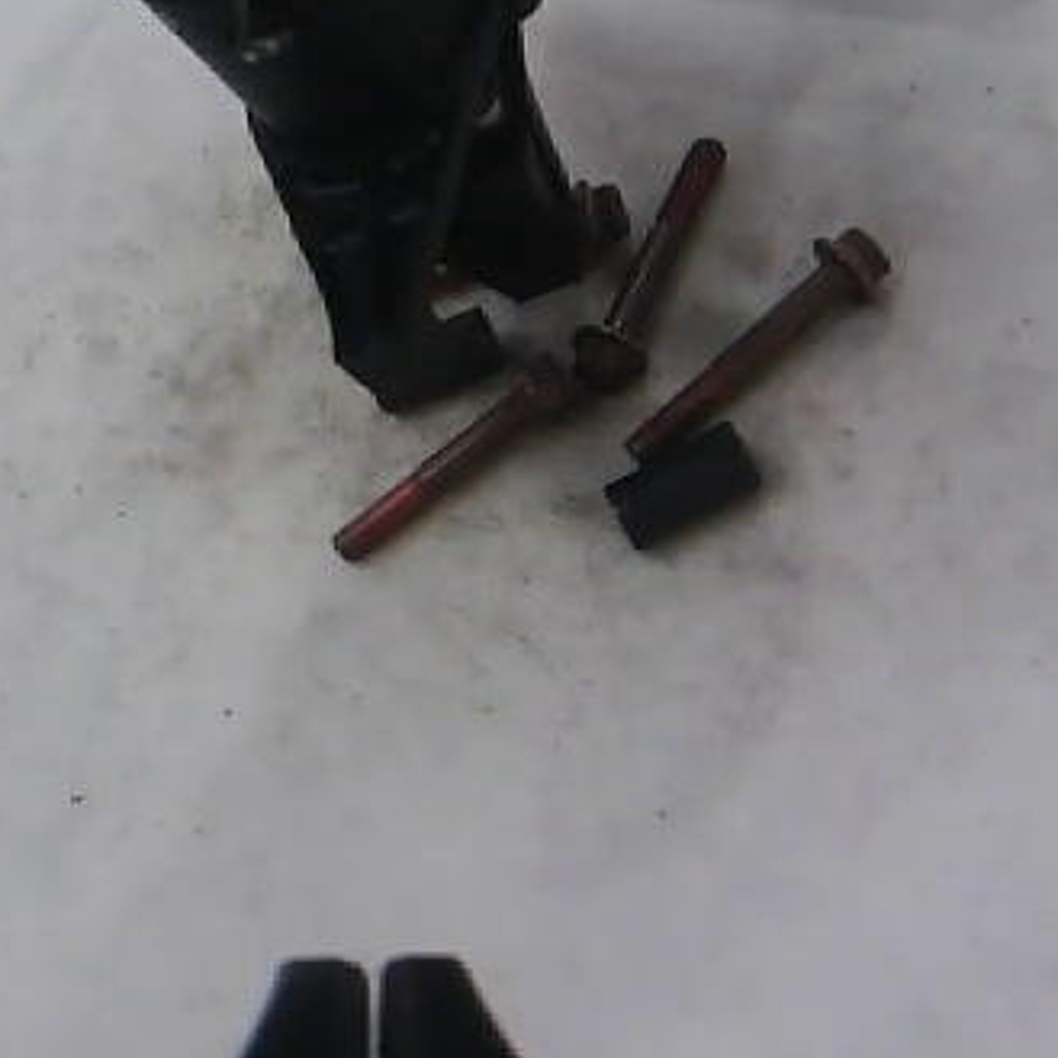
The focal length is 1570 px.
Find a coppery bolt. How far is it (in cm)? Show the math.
Position in the image: (853, 271)
Endpoints: (675, 439), (873, 242)
Size in the image = √((873 − 675)² + (439 − 242)²) = 279 px
Real size ≈ 6.5 cm
Distance = focal length × real size ÷ size in the image = 1570 × 6.5 ÷ 279 = 36.6 cm
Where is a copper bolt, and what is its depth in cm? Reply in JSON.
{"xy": [609, 348], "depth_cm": 39.5}
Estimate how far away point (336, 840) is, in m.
0.39
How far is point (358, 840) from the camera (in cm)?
38.8
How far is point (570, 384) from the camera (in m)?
0.40
